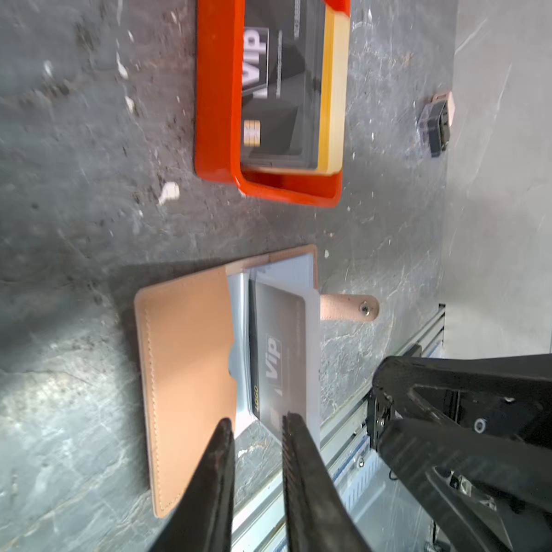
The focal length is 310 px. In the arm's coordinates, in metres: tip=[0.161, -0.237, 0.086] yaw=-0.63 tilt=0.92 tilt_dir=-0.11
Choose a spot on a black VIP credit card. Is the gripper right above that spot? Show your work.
Black VIP credit card: at (284, 25)
Going straight down, the gripper lands at: (147, 379)
Offset right in the image ~ 0.063 m
Offset up in the image ~ 0.158 m
Image right, in the arm's axes = (cos(yaw), sin(yaw)) = (cos(-0.63), sin(-0.63)) = (0.808, -0.589)
Image up, in the arm's axes = (-sin(yaw), cos(yaw)) = (0.589, 0.808)
Move = offset right * image right + offset up * image up = 0.063 * (0.808, -0.589) + 0.158 * (0.589, 0.808) = (0.144, 0.091) m
Target = tip + move = (0.161, -0.237) + (0.144, 0.091) = (0.305, -0.146) m
Distance to move = sqrt(0.144**2 + 0.091**2) = 0.170 m
Lined up (within 0.02 m)? 0.170 >= 0.02, so no
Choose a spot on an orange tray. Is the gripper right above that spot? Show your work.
Orange tray: at (226, 56)
Going straight down, the gripper lands at: (147, 379)
Offset right in the image ~ 0.025 m
Offset up in the image ~ 0.129 m
Image right, in the arm's axes = (cos(yaw), sin(yaw)) = (cos(-0.63), sin(-0.63)) = (0.808, -0.589)
Image up, in the arm's axes = (-sin(yaw), cos(yaw)) = (0.589, 0.808)
Move = offset right * image right + offset up * image up = 0.025 * (0.808, -0.589) + 0.129 * (0.589, 0.808) = (0.096, 0.090) m
Target = tip + move = (0.161, -0.237) + (0.096, 0.090) = (0.257, -0.147) m
Distance to move = sqrt(0.096**2 + 0.090**2) = 0.132 m
Lined up (within 0.02 m)? 0.132 >= 0.02, so no
